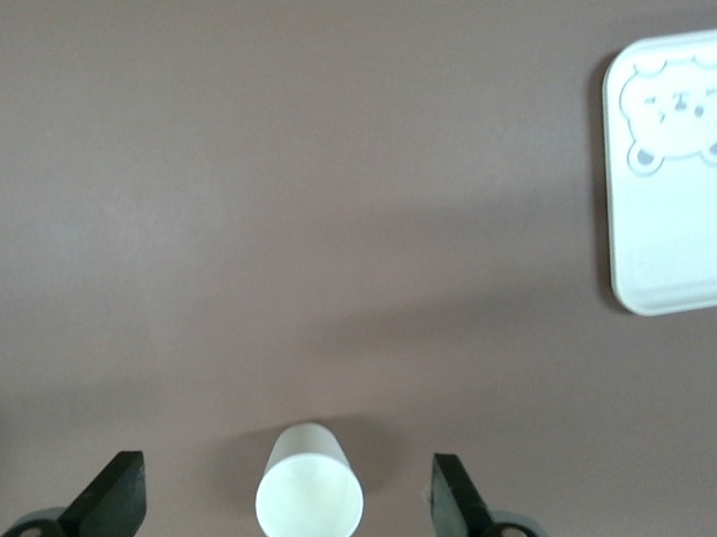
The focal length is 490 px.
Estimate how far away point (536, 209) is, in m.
0.407
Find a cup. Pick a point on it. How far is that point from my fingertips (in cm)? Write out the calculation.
Where the fingertips would meet: at (287, 479), depth: about 16.4 cm
Cup: at (310, 502), depth: about 34.5 cm
Forward = object depth - fingertip depth = 34.5 - 16.4 = 18.1 cm
Right of the fingertips: about 0.4 cm
Down from the fingertips: about 8.5 cm
Total distance = sqrt(forward^2 + right^2 + down^2) = sqrt(18.1^2 + 0.4^2 + 8.5^2) = 20.0 cm
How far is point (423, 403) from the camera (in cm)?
42.7
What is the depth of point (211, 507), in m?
0.432
